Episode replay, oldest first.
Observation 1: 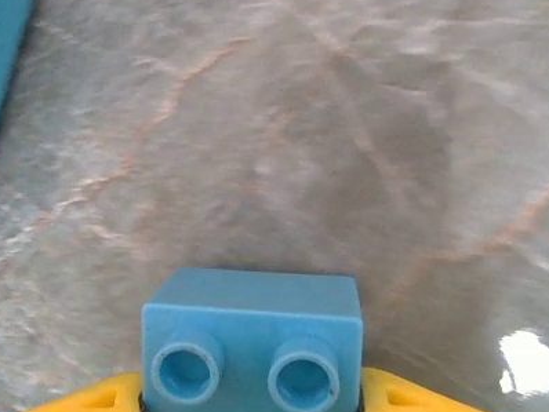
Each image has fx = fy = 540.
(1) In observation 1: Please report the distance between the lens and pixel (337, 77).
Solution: 9.0 centimeters
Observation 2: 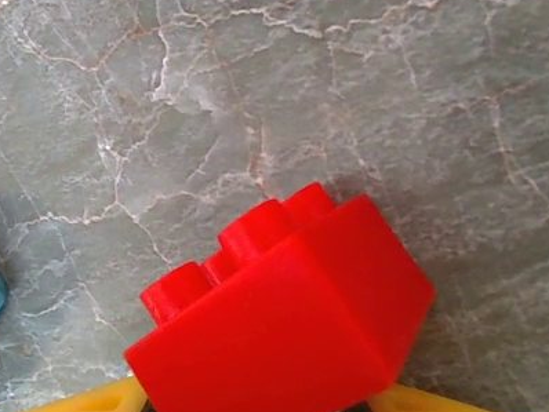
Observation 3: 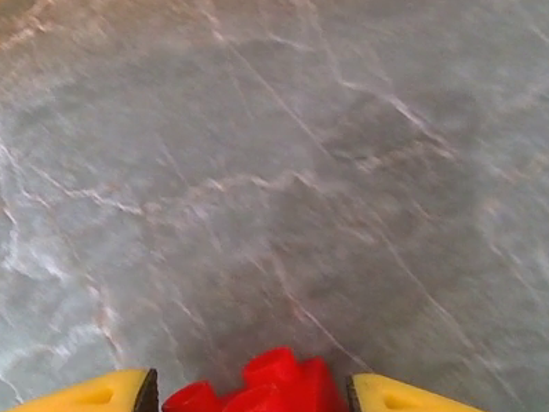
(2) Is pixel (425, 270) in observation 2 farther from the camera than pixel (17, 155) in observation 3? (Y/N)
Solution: N
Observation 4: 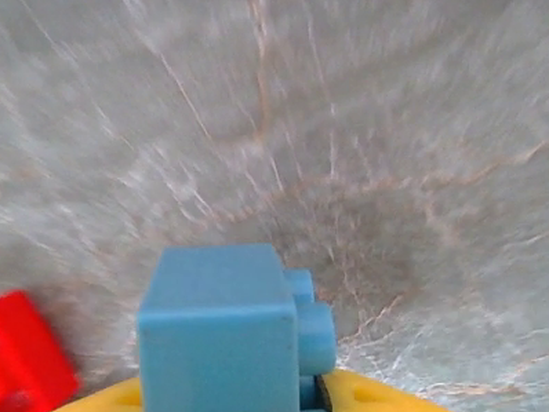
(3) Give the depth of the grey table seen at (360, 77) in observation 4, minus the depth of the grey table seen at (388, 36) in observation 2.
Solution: 5.5 centimeters
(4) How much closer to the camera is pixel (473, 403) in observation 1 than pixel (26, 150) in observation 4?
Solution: 5.1 centimeters
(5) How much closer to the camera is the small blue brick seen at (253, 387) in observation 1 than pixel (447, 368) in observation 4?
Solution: 6.2 centimeters
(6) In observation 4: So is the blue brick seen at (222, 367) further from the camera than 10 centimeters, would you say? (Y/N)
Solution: N
